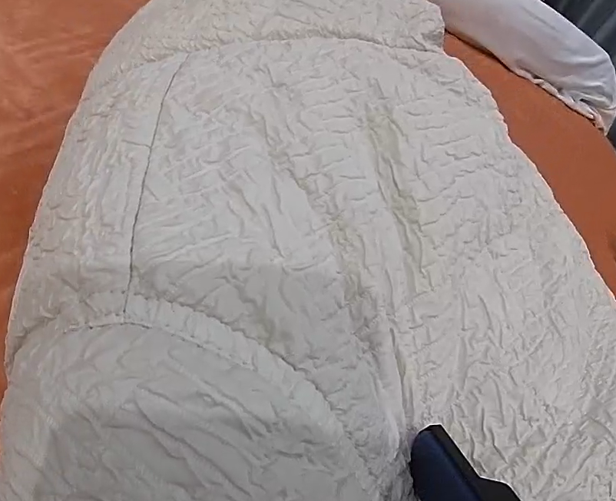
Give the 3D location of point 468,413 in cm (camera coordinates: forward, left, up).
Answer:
(12.6, -4.8, -4.5)

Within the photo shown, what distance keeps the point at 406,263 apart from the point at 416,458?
5.8 centimetres

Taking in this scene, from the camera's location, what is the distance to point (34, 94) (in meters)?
0.281

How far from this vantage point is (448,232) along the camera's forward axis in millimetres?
157

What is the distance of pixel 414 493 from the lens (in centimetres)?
10.5

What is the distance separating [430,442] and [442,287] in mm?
54

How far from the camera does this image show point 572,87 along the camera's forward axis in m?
1.050

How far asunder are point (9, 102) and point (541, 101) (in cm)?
100.5

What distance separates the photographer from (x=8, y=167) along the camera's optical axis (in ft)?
0.777

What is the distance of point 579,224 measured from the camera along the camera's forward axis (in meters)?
0.602

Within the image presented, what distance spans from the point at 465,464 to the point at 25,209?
24.3 centimetres

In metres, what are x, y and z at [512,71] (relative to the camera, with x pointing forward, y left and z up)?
(0.949, -0.471, 0.408)

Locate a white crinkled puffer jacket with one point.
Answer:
(303,179)

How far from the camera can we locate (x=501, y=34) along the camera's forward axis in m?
0.875

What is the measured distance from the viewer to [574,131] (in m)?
0.946
